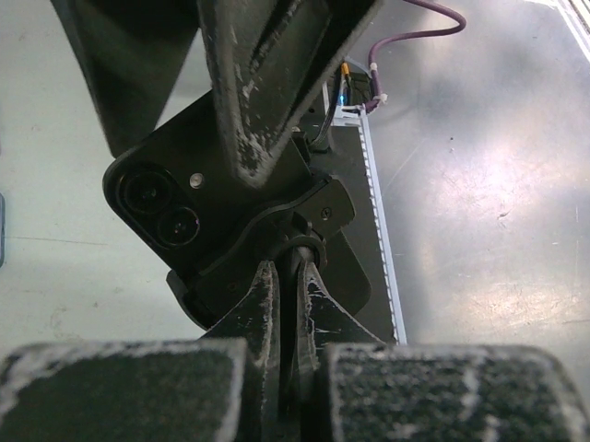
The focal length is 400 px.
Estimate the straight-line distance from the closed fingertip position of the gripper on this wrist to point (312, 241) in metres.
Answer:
0.014

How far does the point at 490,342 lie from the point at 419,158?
0.190 meters

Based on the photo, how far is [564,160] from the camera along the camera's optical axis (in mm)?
460

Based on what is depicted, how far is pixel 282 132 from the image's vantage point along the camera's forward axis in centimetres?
12.6

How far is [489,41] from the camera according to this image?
0.552 meters

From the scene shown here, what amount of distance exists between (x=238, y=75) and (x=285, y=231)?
0.208 ft

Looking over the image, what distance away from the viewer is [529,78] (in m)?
0.528

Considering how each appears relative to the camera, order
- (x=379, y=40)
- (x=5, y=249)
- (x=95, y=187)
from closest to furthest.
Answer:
1. (x=5, y=249)
2. (x=95, y=187)
3. (x=379, y=40)

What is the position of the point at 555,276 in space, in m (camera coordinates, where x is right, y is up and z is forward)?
(0.250, -0.054, 0.375)

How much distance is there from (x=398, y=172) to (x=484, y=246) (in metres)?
0.108

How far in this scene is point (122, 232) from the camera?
31.3 cm

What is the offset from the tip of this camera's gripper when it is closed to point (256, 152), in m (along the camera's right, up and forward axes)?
(-0.011, 0.039, -0.028)

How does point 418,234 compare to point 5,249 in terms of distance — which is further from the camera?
point 418,234

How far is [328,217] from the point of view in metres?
0.172

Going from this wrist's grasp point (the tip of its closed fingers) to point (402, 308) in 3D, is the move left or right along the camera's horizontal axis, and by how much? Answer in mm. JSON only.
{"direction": "right", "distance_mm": 90}

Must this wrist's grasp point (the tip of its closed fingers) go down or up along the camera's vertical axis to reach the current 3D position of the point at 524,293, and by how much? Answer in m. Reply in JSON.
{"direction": "down", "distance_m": 0.048}

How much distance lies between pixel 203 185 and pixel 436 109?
0.386 metres

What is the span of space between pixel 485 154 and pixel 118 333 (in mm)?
403

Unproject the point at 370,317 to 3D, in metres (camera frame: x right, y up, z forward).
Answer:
(0.060, -0.077, 0.316)

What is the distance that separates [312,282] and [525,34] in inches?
25.41

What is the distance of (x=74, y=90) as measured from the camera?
370mm

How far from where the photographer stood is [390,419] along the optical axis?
0.030 metres

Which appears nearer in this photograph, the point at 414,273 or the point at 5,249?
the point at 5,249

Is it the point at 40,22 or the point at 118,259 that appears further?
the point at 40,22

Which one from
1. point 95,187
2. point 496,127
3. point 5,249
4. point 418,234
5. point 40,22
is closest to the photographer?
point 5,249

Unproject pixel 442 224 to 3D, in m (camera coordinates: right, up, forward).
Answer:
(0.141, -0.003, 0.378)

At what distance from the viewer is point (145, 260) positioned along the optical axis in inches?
12.06
